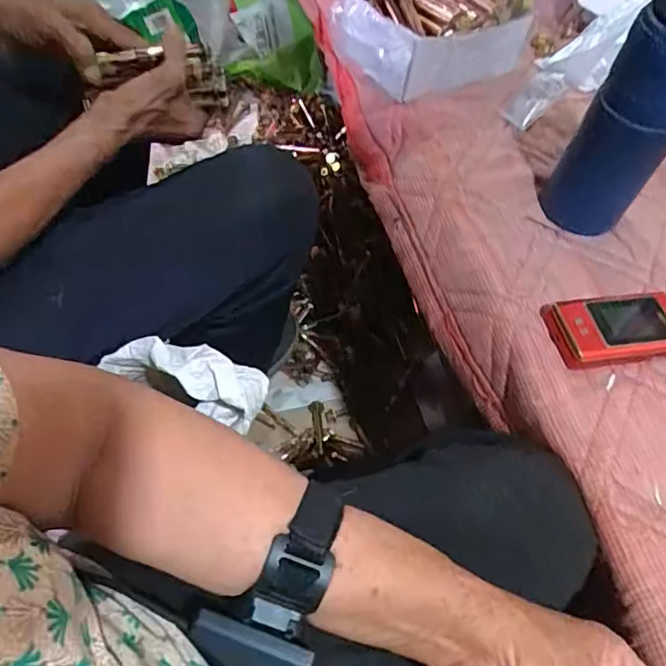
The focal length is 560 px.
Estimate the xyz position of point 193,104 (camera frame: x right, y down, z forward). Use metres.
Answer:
(-0.141, -0.230, 0.550)

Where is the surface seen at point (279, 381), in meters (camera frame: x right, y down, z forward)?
(-0.092, 0.081, 0.938)

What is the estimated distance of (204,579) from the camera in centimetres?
31.3

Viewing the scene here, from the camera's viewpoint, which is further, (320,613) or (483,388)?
(483,388)

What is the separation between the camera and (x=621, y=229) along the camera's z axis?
0.541 meters

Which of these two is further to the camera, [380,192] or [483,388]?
[380,192]

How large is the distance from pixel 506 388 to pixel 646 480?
0.118 meters

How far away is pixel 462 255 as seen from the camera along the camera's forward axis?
0.514 meters

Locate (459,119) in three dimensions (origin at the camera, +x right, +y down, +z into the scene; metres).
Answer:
(0.140, -0.237, 0.621)

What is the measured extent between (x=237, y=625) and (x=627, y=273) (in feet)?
1.406

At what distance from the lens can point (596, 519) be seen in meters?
0.383

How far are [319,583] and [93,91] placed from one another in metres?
0.490

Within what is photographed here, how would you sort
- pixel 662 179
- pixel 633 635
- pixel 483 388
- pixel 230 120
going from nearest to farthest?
1. pixel 633 635
2. pixel 483 388
3. pixel 662 179
4. pixel 230 120

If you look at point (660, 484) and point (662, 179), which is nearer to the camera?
point (660, 484)

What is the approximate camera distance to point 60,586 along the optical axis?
0.857 ft

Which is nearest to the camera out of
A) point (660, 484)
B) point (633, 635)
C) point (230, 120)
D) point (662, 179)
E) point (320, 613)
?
point (320, 613)

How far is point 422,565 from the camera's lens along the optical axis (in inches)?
12.26

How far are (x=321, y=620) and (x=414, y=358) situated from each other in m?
0.706

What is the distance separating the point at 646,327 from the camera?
43.7cm

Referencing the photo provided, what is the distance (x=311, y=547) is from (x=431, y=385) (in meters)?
0.711

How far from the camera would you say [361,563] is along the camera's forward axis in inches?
12.10

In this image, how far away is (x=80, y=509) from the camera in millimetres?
306

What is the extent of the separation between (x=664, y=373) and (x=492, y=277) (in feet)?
0.495
